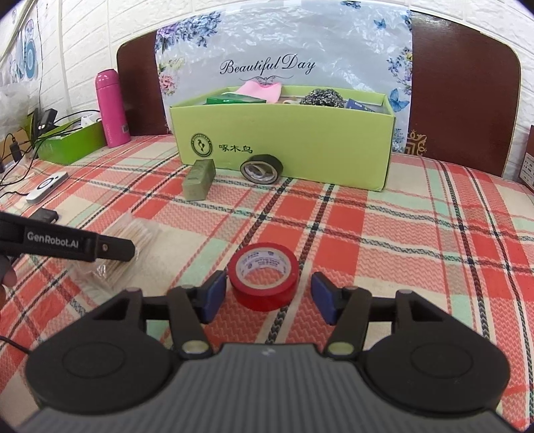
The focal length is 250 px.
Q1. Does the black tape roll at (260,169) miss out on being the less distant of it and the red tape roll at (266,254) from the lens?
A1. yes

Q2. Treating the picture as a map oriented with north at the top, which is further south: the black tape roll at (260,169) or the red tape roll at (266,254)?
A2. the red tape roll

